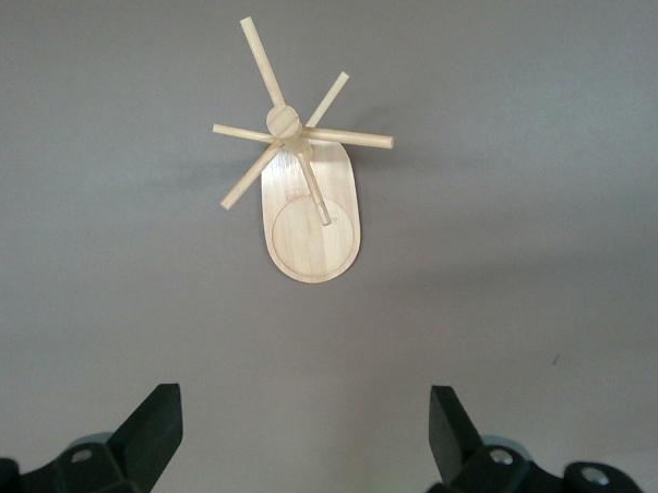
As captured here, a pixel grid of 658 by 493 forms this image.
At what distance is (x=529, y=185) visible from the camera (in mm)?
614

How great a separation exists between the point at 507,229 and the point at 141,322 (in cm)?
56.7

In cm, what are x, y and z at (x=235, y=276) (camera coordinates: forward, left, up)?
(63.0, 14.0, -4.5)

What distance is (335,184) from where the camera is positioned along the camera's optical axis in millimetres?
601

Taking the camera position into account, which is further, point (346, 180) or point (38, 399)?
point (38, 399)

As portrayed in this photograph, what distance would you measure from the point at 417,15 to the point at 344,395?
22.24 inches

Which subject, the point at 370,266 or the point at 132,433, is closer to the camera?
the point at 132,433

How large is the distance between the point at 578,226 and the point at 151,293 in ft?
2.12

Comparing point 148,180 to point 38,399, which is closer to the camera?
point 148,180

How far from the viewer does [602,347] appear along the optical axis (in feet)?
2.13

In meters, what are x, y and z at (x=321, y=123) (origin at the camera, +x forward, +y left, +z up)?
(0.600, 0.011, 0.174)

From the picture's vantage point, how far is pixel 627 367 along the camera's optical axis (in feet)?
2.14

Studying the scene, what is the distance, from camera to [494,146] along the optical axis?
0.61 m

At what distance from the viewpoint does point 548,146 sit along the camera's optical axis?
0.61 metres

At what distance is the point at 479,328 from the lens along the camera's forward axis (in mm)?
643

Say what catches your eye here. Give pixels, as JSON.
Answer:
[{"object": "rack", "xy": [307, 191]}]

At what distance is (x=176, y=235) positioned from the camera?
622 millimetres

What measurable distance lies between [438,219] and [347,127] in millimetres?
188
